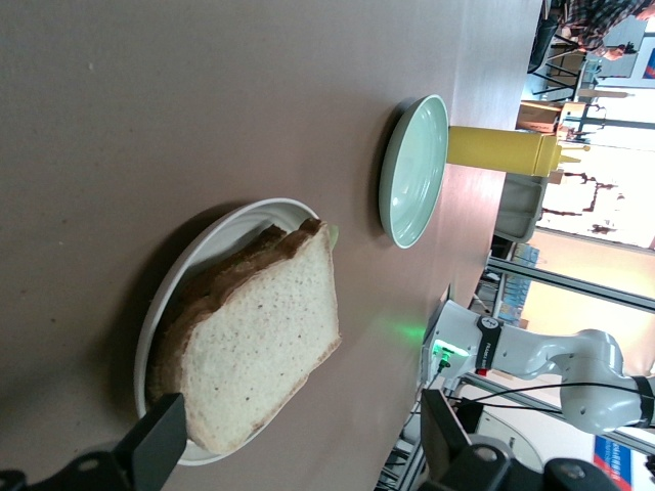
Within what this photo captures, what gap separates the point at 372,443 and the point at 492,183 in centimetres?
83.1

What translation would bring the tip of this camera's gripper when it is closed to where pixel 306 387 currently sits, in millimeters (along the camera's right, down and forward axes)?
(-17, 93, 282)

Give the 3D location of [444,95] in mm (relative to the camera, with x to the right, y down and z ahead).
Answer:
(173, -235, 601)

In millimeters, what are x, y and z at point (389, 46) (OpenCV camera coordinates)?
(61, -212, 410)

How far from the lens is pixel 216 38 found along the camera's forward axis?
0.753 ft

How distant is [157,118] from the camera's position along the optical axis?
21.0 centimetres

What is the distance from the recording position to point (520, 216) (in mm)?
1825

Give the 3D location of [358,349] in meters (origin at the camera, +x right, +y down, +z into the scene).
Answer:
(0.039, 0.140, 0.560)

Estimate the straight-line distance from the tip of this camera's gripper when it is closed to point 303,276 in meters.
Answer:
0.113

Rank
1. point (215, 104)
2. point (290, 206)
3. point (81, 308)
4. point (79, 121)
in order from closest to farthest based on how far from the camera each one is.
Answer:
1. point (79, 121)
2. point (81, 308)
3. point (215, 104)
4. point (290, 206)

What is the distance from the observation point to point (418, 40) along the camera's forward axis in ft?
1.530

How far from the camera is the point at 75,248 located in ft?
0.626

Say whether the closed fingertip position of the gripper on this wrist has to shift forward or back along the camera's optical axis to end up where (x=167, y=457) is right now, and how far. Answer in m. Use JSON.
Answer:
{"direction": "back", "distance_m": 0.032}

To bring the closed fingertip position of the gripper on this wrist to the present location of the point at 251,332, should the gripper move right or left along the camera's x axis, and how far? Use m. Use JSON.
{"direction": "left", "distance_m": 0.038}

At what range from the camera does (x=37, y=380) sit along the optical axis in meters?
0.191

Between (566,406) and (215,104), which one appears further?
(566,406)

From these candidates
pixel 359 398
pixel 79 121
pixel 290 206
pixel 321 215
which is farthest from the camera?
pixel 359 398

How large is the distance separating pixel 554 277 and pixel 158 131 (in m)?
1.635

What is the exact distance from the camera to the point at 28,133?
163mm

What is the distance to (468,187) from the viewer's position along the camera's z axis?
908 millimetres

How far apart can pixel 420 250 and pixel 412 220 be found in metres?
0.131

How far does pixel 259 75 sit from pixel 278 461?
1.280 feet

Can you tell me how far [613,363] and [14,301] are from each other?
1.002 m

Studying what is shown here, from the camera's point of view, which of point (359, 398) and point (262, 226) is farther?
point (359, 398)

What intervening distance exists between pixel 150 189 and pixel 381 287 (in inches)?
16.02

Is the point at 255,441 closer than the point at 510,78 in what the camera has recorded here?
Yes

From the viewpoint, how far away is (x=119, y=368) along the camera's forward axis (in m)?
0.230
